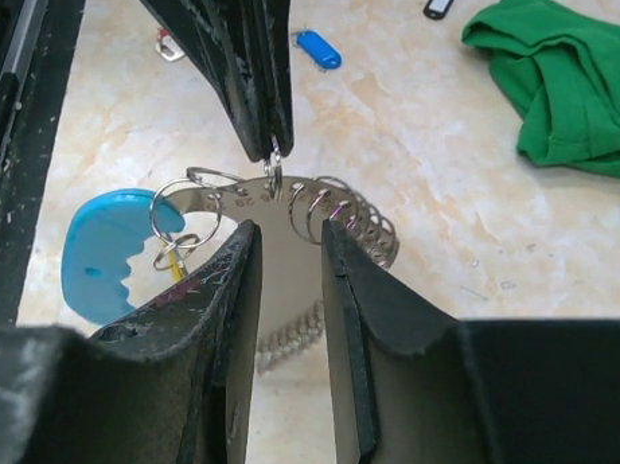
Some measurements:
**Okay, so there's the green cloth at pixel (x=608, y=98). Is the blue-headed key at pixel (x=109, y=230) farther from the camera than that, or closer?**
closer

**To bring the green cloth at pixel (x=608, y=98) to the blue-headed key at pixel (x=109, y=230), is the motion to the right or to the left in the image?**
left

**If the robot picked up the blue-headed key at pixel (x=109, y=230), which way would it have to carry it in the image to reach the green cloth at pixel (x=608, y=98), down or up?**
up

